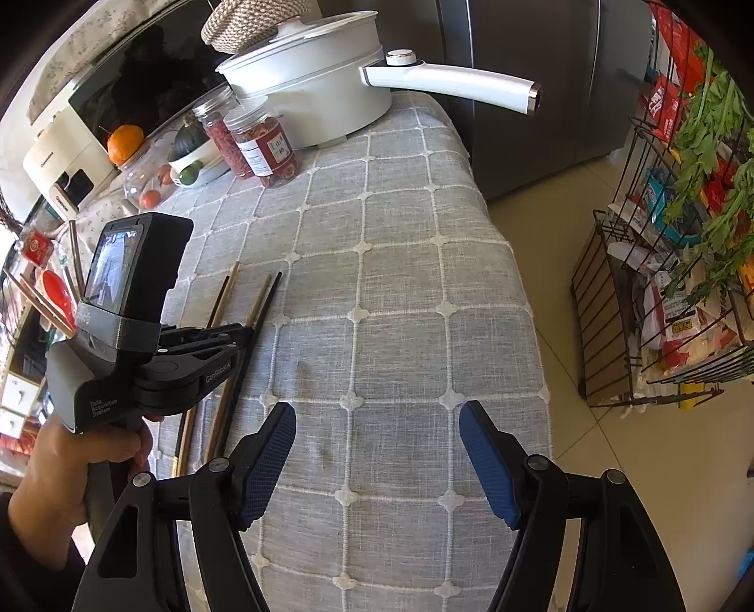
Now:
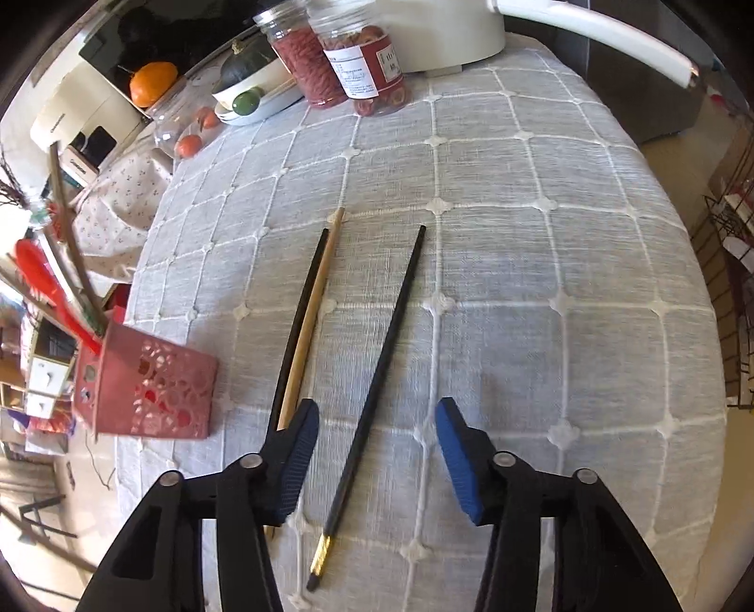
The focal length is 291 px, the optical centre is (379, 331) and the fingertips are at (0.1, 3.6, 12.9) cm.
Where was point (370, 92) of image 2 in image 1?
[266, 171]
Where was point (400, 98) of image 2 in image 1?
[291, 172]
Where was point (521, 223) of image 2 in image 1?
[342, 263]
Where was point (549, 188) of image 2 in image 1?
[370, 234]
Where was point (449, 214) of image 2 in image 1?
[297, 262]
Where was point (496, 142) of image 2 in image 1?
[344, 204]
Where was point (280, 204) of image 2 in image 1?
[205, 258]
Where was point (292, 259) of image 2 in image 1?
[208, 296]
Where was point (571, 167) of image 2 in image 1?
[395, 214]
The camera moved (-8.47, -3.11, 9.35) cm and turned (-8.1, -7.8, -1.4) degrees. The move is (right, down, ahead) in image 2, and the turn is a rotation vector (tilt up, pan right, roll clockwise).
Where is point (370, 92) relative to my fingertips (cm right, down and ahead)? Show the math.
Same point in image 1: (266, 171)
Lens distortion: too large to triangulate
Estimated depth ~ 19.3 cm
Right of the camera ~ -0.8 cm
Down from the camera ~ -21.2 cm
From the fingertips = (right, down, depth) - fingertips = (-0.8, -21.2, 19.3) - (0.1, 3.6, 12.9) = (-0.9, -24.8, 6.4) cm
Is that point where the fingertips would close? no
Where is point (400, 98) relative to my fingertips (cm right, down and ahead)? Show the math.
Same point in image 1: (291, 172)
Lens distortion: too large to triangulate
Estimated depth ~ 20.7 cm
Right of the camera ~ 2.0 cm
Down from the camera ~ -21.9 cm
From the fingertips = (right, down, depth) - fingertips = (2.0, -21.9, 20.7) - (0.1, 3.6, 12.9) = (1.9, -25.5, 7.8) cm
Is that point where the fingertips would close? no
